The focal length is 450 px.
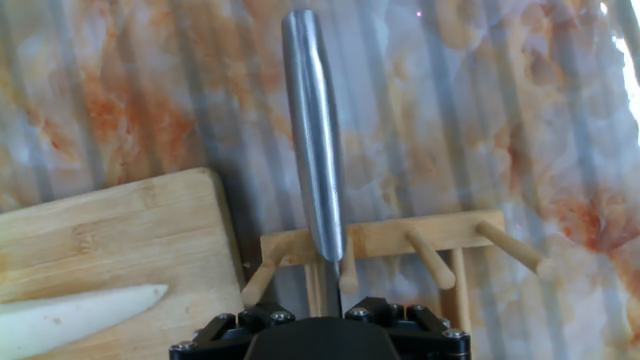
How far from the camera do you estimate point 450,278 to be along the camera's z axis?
205 millimetres

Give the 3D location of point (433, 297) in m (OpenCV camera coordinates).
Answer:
(0.074, 0.075, 0.307)

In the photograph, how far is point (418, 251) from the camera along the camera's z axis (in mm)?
254

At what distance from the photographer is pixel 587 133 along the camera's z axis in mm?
294

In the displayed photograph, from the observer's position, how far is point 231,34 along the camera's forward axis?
0.987 feet

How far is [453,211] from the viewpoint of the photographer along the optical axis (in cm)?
30.2

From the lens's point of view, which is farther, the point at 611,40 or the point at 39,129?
the point at 39,129

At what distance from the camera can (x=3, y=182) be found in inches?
12.44

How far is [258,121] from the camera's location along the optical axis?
0.998 ft

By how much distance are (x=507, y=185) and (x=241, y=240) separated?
7.18 inches

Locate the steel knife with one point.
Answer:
(315, 140)

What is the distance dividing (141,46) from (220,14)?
5.8 centimetres

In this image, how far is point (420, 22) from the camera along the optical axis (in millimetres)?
294

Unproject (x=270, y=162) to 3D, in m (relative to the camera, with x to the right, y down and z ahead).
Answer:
(-0.036, -0.017, 0.306)

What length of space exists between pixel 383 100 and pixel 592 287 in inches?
7.36

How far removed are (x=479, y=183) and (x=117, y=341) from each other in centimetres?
26.2
